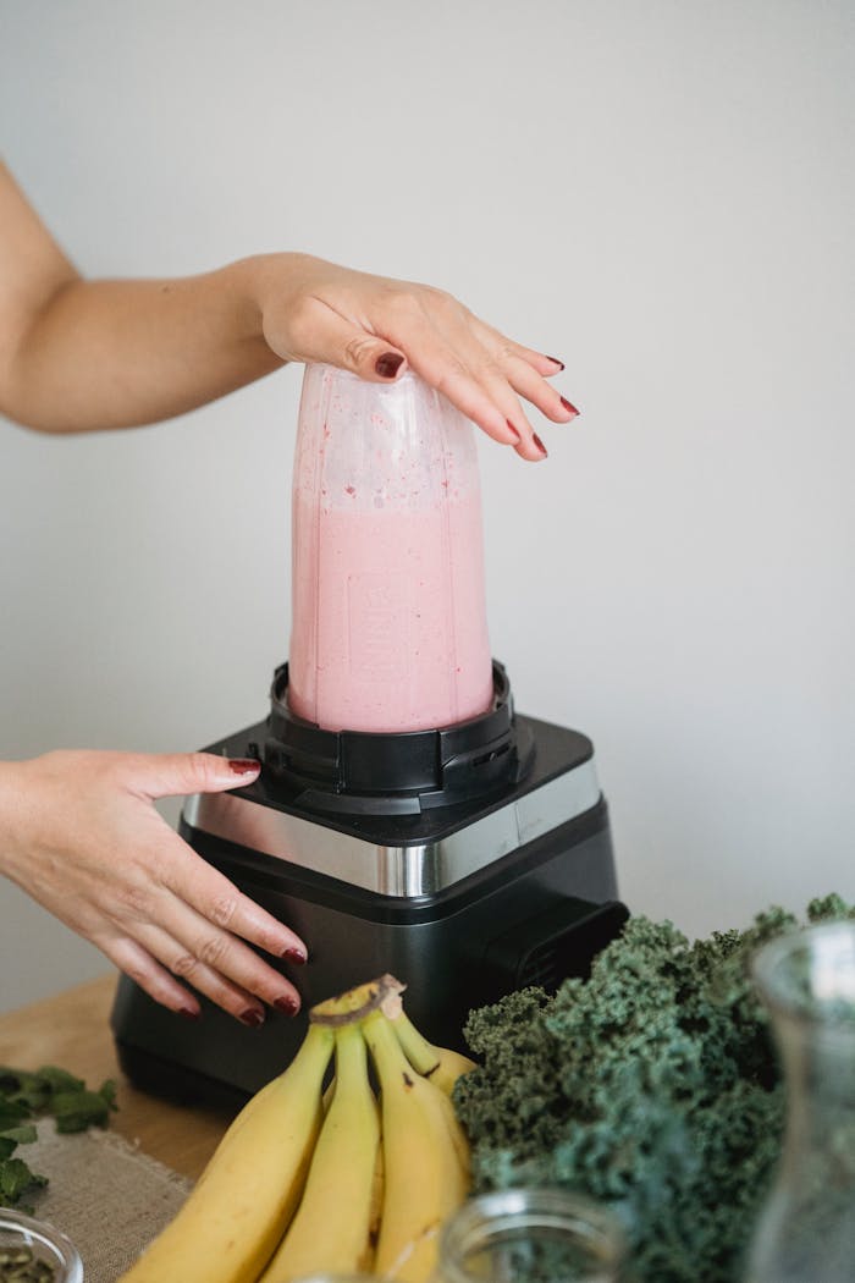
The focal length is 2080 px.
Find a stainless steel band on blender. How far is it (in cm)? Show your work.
Pixel: (395, 862)
Edge pixels: (191, 826), (599, 799)
Apparent span = sqrt((599 - 191)**2 + (826 - 799)**2) = 409 px
True span ~ 19.6 cm
Distance from the camera = focal length * true span / apparent span = 2080 * 19.6 / 409 = 99.7 cm
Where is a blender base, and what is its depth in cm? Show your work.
Pixel: (400, 929)
Edge pixels: (115, 1036), (607, 837)
Apparent span = sqrt((607 - 115)**2 + (1036 - 837)**2) = 531 px
True span ~ 25.6 cm
Distance from the camera = focal length * true span / apparent span = 2080 * 25.6 / 531 = 100.3 cm
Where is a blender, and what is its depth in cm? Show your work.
Pixel: (389, 761)
Edge pixels: (281, 1069), (419, 381)
Apparent span = sqrt((419 - 281)**2 + (1069 - 381)**2) = 702 px
True span ~ 33.6 cm
Distance from the camera = focal length * true span / apparent span = 2080 * 33.6 / 702 = 99.6 cm
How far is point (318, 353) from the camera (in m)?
1.00
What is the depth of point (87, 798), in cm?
101.6
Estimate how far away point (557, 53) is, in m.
1.33
